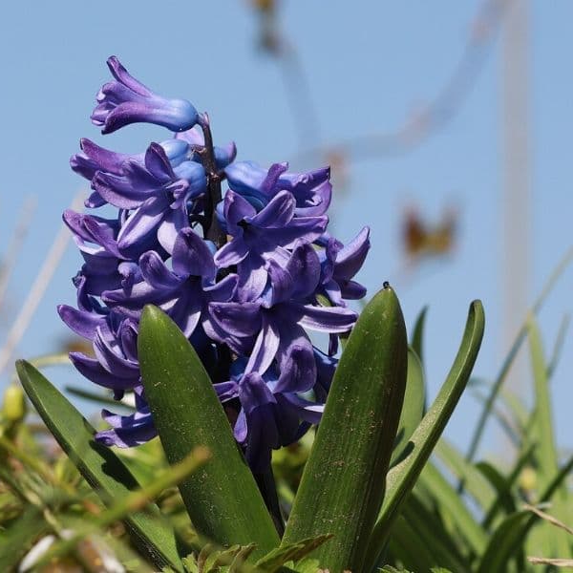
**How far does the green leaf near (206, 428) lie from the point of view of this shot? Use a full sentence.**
In camera coordinates, the green leaf near (206, 428) has a depth of 44.2 cm.

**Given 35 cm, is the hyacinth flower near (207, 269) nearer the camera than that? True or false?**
false

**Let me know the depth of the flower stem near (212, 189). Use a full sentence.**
From the viewpoint of this photo, the flower stem near (212, 189) is 48.7 cm away.

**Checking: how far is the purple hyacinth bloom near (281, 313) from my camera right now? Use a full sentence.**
The purple hyacinth bloom near (281, 313) appears at a camera distance of 45.8 cm.

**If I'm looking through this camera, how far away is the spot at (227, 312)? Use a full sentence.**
From the look of it, the spot at (227, 312) is 45.0 cm from the camera.

